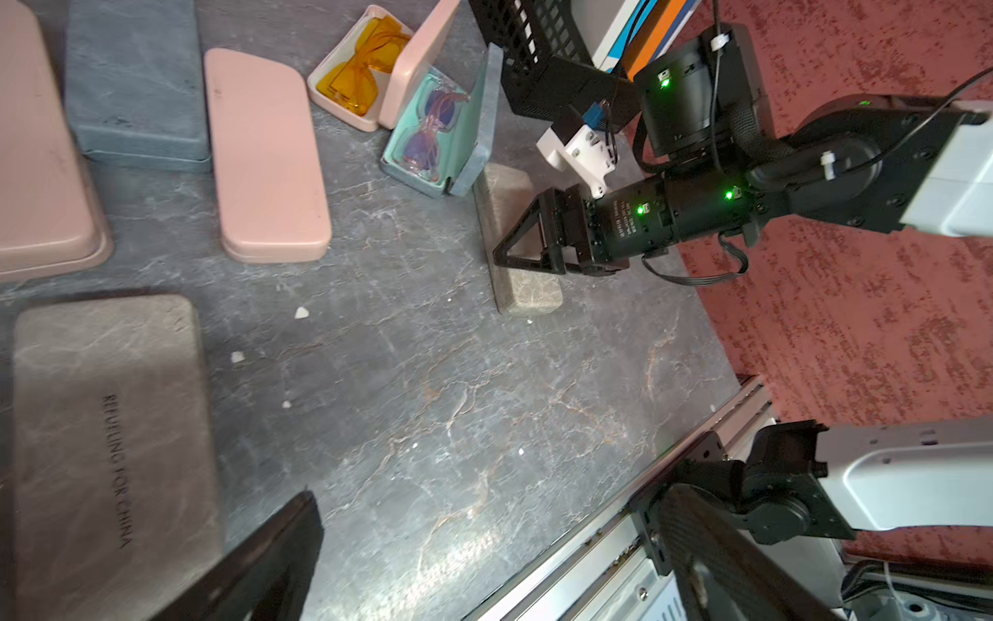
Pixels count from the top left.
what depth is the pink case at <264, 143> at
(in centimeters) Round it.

26 centimeters

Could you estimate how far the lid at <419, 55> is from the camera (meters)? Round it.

0.30 meters

